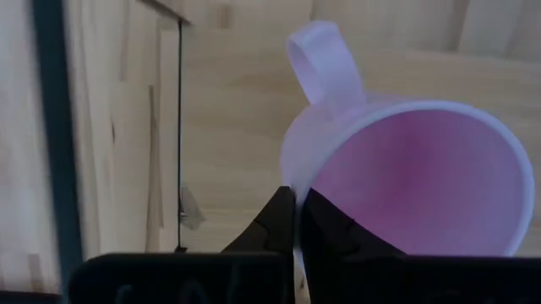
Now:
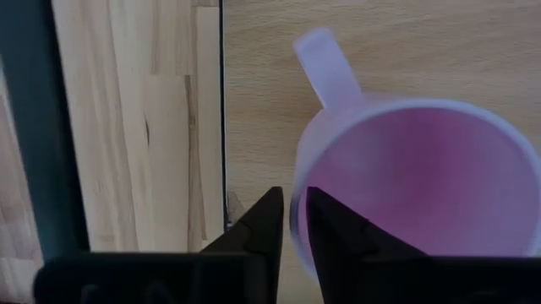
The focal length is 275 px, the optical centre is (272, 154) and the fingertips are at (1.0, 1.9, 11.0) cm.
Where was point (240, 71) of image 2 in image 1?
[197, 88]
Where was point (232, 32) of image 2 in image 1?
[190, 57]
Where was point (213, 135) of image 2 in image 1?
[173, 137]
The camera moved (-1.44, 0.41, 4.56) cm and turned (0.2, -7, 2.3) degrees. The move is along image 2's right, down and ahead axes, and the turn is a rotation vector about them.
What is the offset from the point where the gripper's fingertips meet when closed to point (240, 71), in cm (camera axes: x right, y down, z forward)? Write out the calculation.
Same point in image 1: (197, 88)
Lens distortion: small
With the camera's turn undone = (197, 88) rotated by (-0.2, 7, -2.3) degrees = (230, 93)
Shift in y = 93 - 71 = 22 px
Pixels from centre = 93 - 154 = -61 px
Depth = (focal length * move down - pixels from centre * move ahead) / shift = (275 * 0.41 - (-61) * 4.56) / 22 = (112.75 - (-278.16)) / 22 = 390.91 / 22 = 17.8 cm
Right of the camera = (x - centre x) * depth / focal length = (240 - 272) * 17.8 / 275 = -2.1 cm
Down from the camera = (y - centre y) * depth / focal length = (71 - 154) * 17.8 / 275 = -5.4 cm
Offset = (right, down, depth) - fingertips = (-2.1, -5.4, 17.8) - (1.0, 1.9, 11.0) = (-3.1, -7.3, 6.8) cm
Would the fingertips close on that exact spot? no
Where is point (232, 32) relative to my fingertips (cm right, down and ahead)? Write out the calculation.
Same point in image 1: (190, 57)
Lens distortion: small
With the camera's turn undone = (190, 57) rotated by (-0.2, 7, -2.3) degrees = (222, 63)
Shift in y = 63 - 32 = 31 px
Pixels from centre = 63 - 154 = -91 px
Depth = (focal length * move down - pixels from centre * move ahead) / shift = (275 * 0.41 - (-91) * 4.56) / 31 = (112.75 - (-414.96)) / 31 = 527.71 / 31 = 17.0 cm
Right of the camera = (x - centre x) * depth / focal length = (232 - 272) * 17.0 / 275 = -2.5 cm
Down from the camera = (y - centre y) * depth / focal length = (32 - 154) * 17.0 / 275 = -7.5 cm
Offset = (right, down, depth) - fingertips = (-2.5, -7.5, 17.0) - (1.0, 1.9, 11.0) = (-3.5, -9.4, 6.0) cm
Would the fingertips close on that exact spot? no
